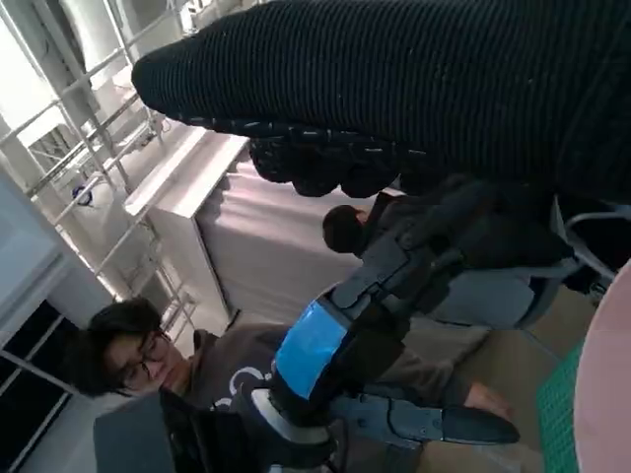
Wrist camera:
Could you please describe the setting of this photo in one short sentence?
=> It is an indoor space with people and white metal railings in the background.
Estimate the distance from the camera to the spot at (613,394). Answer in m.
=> 0.23 m
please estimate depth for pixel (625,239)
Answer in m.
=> 1.46 m
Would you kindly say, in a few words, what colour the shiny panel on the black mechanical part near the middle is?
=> Bright blue
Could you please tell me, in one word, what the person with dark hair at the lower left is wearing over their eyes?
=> Glasses
